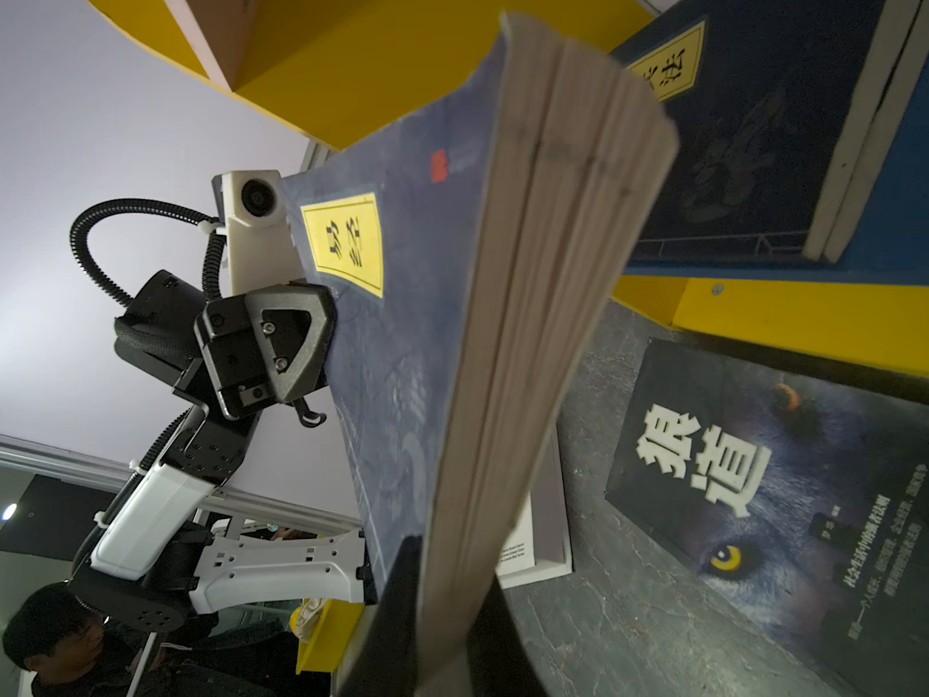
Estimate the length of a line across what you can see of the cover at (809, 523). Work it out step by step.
True size ≈ 14.4 cm
Edge pixels: (780, 643), (843, 386)
Size in the image = sqrt((843 - 780)^2 + (643 - 386)^2) = 265 px
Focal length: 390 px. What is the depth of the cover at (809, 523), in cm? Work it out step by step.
Depth = focal length * true size / size in the image = 390 * 14.4 / 265 = 21.2 cm
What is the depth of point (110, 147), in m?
0.572
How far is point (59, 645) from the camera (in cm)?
114.2
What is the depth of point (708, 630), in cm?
27.1
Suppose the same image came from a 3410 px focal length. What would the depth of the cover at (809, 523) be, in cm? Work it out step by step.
Depth = focal length * true size / size in the image = 3410 * 14.4 / 265 = 185.3 cm
